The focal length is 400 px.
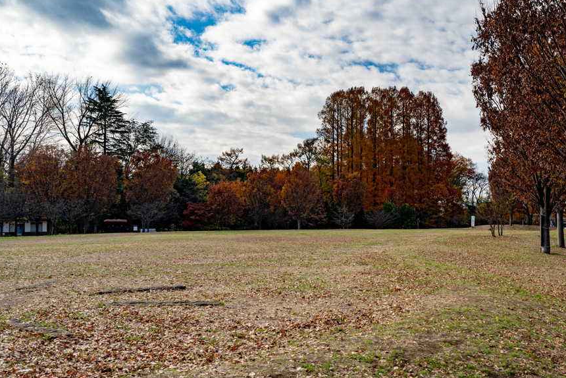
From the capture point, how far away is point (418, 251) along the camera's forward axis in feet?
64.8

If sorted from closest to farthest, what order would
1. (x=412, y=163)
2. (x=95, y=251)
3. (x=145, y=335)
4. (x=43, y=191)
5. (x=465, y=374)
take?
(x=465, y=374) < (x=145, y=335) < (x=95, y=251) < (x=43, y=191) < (x=412, y=163)

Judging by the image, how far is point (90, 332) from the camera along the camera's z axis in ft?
25.7

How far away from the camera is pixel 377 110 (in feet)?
179

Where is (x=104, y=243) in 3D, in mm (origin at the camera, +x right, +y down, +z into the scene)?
(-11761, 3591, 27136)

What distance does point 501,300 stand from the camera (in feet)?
32.4

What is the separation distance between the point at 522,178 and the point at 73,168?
41.1 m

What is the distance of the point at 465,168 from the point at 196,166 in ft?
139

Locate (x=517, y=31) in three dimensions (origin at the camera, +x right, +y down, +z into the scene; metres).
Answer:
(9.41, -6.29, 15.69)

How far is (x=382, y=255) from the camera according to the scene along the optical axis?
751 inches

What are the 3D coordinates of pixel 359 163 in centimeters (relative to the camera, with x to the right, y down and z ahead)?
(1037, -342, 5375)

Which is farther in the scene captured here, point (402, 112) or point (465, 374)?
point (402, 112)

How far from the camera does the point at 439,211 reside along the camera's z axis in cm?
5234

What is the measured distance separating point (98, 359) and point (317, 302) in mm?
5237

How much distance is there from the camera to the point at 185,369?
6.09m

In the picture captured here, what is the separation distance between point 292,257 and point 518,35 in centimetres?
1331

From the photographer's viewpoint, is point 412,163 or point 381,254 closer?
point 381,254

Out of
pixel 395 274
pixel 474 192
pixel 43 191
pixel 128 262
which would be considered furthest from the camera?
pixel 474 192

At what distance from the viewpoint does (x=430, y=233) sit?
3436 centimetres

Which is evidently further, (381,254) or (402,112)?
(402,112)

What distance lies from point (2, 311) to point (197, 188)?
151 feet

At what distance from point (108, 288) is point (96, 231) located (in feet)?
126

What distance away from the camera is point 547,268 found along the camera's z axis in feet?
51.1
